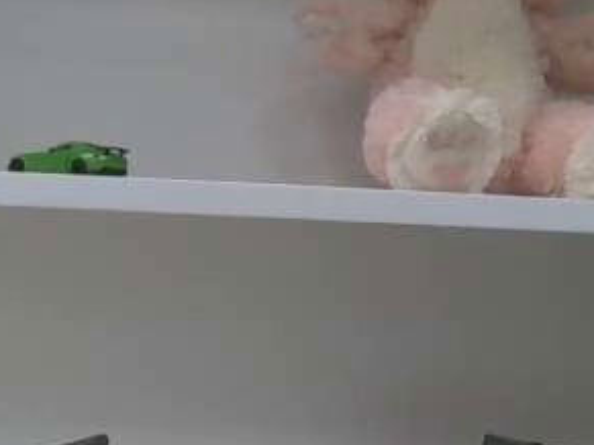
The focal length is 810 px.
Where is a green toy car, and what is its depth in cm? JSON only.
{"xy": [68, 158], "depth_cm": 50.7}
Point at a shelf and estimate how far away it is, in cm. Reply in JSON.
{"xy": [211, 199], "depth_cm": 43.1}
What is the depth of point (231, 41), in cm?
66.0
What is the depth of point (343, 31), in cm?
55.2
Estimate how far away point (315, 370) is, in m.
0.68
